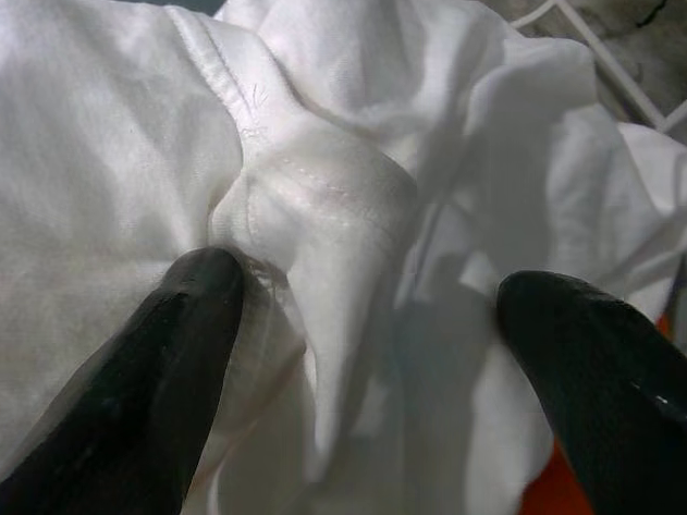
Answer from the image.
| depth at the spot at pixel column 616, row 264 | 14 cm |
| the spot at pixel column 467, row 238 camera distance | 11 cm |
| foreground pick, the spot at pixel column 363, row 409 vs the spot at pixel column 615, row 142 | The spot at pixel column 363, row 409 |
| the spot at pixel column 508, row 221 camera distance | 13 cm |
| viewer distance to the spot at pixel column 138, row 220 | 10 cm |
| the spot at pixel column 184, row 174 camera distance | 10 cm |
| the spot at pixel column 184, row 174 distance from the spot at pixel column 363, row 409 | 6 cm |
